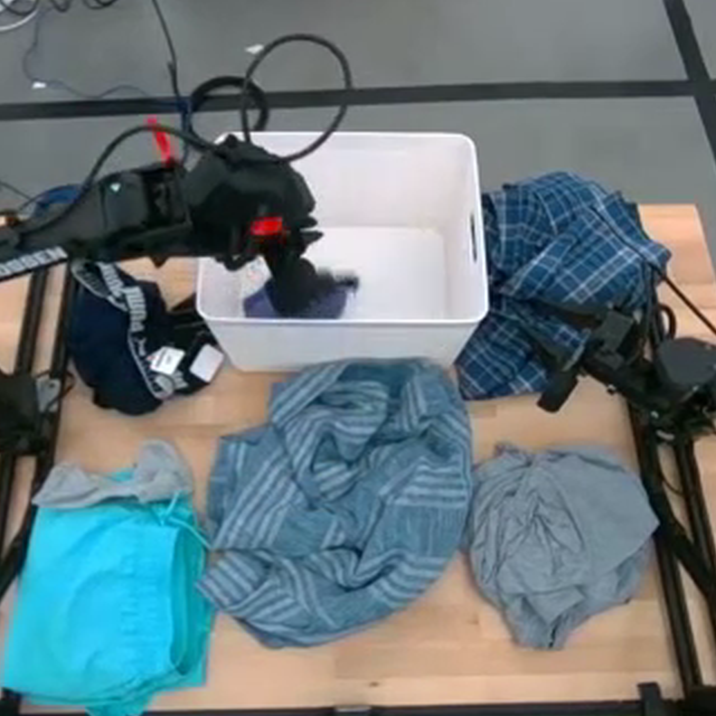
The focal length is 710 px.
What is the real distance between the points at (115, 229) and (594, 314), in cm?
59.5
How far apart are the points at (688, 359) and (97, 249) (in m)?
0.631
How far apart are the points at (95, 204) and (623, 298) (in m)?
0.638
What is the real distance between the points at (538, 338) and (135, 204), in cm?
52.8
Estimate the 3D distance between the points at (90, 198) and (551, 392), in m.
0.562
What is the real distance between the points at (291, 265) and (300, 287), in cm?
2.6
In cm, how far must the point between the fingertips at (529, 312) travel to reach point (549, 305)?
2.8
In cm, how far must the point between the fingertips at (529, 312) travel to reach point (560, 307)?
4.0
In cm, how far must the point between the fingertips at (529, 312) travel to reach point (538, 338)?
4.4
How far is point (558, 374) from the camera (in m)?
0.863
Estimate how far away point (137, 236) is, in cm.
62.7
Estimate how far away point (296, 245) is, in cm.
76.4
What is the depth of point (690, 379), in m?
0.777
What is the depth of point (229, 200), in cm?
63.8
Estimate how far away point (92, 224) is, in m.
0.628
